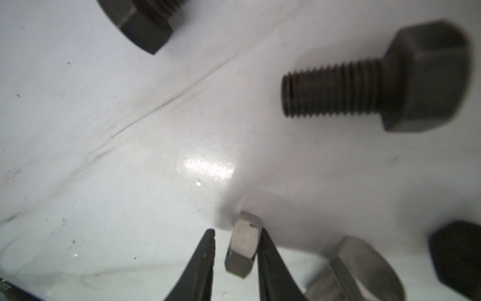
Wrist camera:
### Report the depth value at the shiny silver hexagonal nut at pixel (248, 227). In cm, please. Reply in plain English.
Roughly 9 centimeters.

